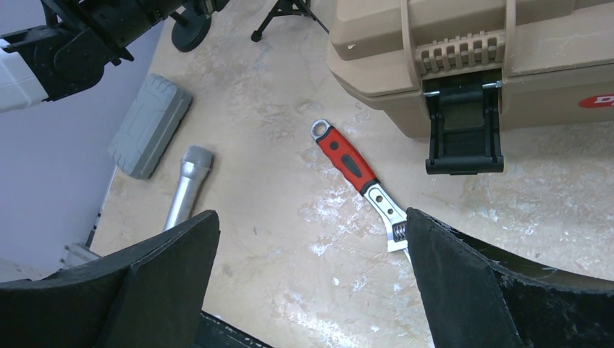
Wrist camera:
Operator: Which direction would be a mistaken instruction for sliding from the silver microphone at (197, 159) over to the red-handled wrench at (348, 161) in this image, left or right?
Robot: left
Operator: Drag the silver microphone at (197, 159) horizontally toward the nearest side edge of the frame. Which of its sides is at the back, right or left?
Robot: right
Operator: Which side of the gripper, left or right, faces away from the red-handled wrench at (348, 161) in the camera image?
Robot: left
